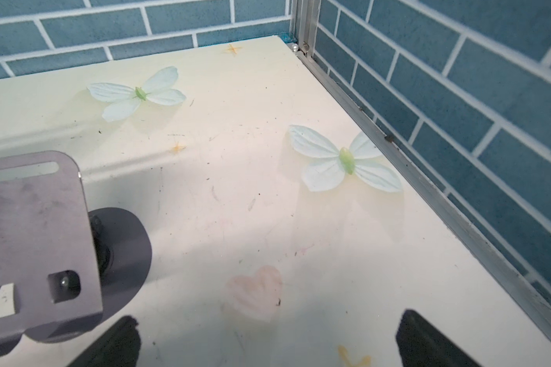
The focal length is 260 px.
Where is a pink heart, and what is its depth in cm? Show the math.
Pixel: (253, 294)
Edges: (226, 288), (280, 295)
Size in the image = sqrt((280 - 226)^2 + (295 - 288)^2) = 54 px
Actual size: about 3.6 cm
Distance from the camera = focal length * actual size / size in the image = 260 * 3.6 / 54 = 17.3 cm
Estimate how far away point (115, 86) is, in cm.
31.8
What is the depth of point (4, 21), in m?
0.317
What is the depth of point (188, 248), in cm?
19.0
